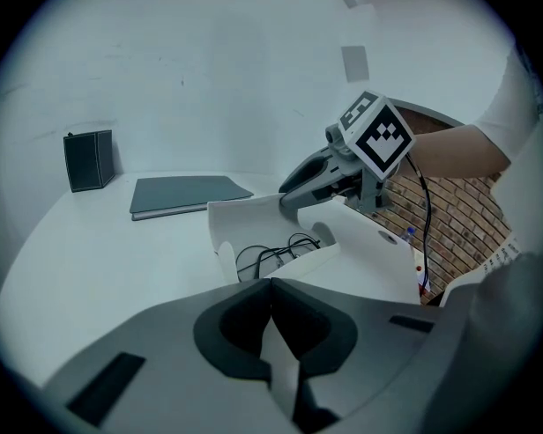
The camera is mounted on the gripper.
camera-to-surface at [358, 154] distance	11.4 cm
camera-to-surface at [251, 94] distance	36.2 cm
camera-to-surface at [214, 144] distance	38.9 cm
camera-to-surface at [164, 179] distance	25.2 cm
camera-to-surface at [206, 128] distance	34.6 cm
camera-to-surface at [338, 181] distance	15.8 cm
